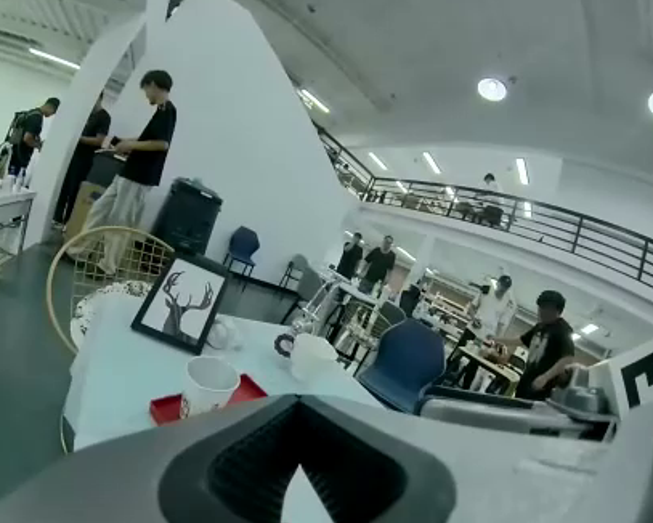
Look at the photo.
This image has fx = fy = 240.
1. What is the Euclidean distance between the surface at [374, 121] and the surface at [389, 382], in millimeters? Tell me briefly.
The distance of the surface at [374, 121] from the surface at [389, 382] is about 5644 mm.
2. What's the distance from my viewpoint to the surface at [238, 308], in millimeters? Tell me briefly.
From the lens, the surface at [238, 308] is about 2973 mm away.
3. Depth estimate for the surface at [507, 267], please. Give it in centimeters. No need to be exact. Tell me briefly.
Along the camera's viewing axis, the surface at [507, 267] is 406 cm out.
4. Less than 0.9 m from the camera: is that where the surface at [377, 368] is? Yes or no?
No
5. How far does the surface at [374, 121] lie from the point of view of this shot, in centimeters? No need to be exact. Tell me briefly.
The camera sees the surface at [374, 121] at a depth of 529 cm.
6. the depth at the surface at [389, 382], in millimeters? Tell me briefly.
In this image, the depth of the surface at [389, 382] is roughly 1388 mm.
